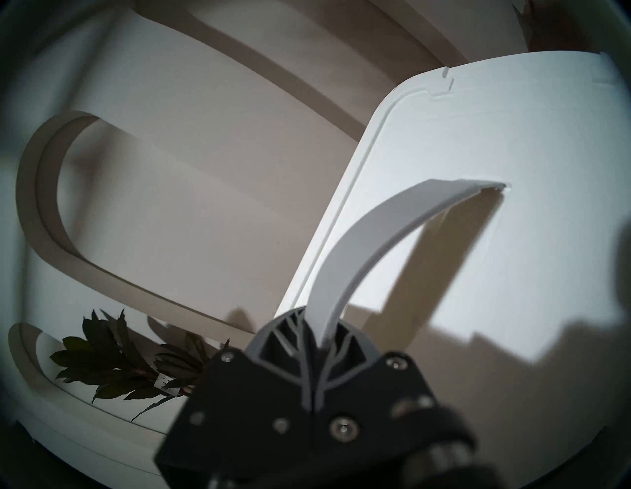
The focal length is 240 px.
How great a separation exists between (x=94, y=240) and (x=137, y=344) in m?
0.628

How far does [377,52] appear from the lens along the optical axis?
1199mm

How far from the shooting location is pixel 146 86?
875mm

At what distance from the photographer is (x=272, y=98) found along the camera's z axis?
3.293 ft

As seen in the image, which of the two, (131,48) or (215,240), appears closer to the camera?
(131,48)

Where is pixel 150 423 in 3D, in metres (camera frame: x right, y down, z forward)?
(-1.329, 1.474, 1.630)

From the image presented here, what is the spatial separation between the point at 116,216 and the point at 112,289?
0.395 m

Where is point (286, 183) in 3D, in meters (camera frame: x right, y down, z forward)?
(-0.123, -0.288, 1.128)

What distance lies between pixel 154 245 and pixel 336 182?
1.039 meters

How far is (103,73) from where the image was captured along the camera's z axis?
804 mm

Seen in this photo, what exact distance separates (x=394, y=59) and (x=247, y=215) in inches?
48.13

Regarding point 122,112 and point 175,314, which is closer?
point 122,112

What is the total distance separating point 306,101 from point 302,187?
48.1 cm

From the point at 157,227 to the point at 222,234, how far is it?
0.346 metres

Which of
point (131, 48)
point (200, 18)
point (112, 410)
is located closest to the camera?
point (131, 48)

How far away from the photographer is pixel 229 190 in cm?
124.0

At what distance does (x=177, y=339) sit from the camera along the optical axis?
4.037ft

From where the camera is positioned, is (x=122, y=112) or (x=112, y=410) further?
(x=112, y=410)

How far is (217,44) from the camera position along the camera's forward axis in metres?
1.039

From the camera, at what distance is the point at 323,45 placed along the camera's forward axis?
1.139 m

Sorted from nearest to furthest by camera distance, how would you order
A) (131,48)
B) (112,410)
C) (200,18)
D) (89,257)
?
(131,48), (200,18), (89,257), (112,410)

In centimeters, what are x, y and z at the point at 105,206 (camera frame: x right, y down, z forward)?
(-110.3, -20.2, 113.4)

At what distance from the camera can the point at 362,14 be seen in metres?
1.114
